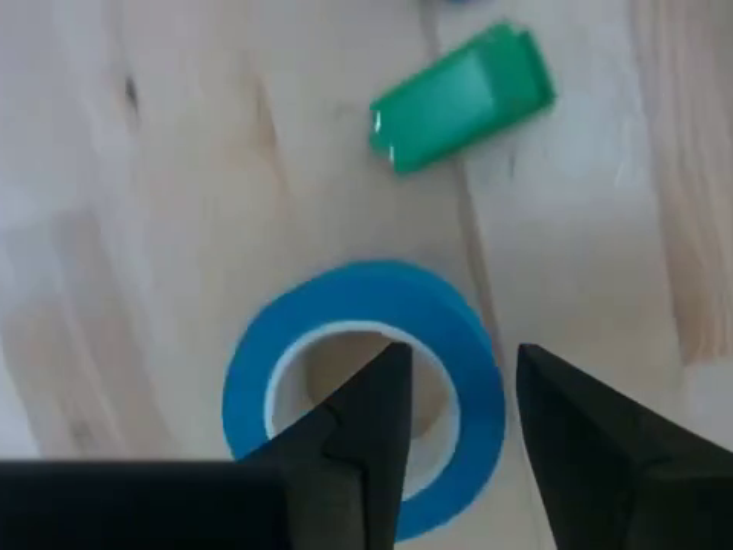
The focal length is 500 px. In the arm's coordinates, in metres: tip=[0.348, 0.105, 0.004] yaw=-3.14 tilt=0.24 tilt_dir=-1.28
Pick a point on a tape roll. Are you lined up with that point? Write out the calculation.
Tape roll: at (382, 297)
Spot straight below the gripper: (467, 360)
Offset right in the image ≈ -0.019 m
Offset up in the image ≈ 0.014 m
Image right, in the arm's axes = (cos(yaw), sin(yaw)) = (cos(-3.14), sin(-3.14)) = (-1.000, -0.002)
Image up, in the arm's axes = (-sin(yaw), cos(yaw)) = (0.002, -1.000)
Move = offset right × image right + offset up × image up = -0.019 × (-1.000, -0.002) + 0.014 × (0.002, -1.000) = (0.019, -0.014) m
New position = tip + move = (0.348, 0.105) + (0.019, -0.014) = (0.367, 0.091) m
Length of the move = √(0.019² + (-0.014)²) = 0.024 m
Lined up (within 0.02 m)? 0.024 ≥ 0.02, so no
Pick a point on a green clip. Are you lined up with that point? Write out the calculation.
Green clip: at (484, 86)
Spot straight below the gripper: (467, 360)
Offset right in the image ≈ 0.002 m
Offset up in the image ≈ 0.057 m
Image right, in the arm's axes = (cos(yaw), sin(yaw)) = (cos(-3.14), sin(-3.14)) = (-1.000, -0.002)
Image up, in the arm's axes = (-sin(yaw), cos(yaw)) = (0.002, -1.000)
Move = offset right × image right + offset up × image up = 0.002 × (-1.000, -0.002) + 0.057 × (0.002, -1.000) = (-0.002, -0.057) m
New position = tip + move = (0.348, 0.105) + (-0.002, -0.057) = (0.346, 0.048) m
Length of the move = √((-0.002)² + (-0.057)²) = 0.057 m
Lined up (within 0.02 m)? 0.057 ≥ 0.02, so no
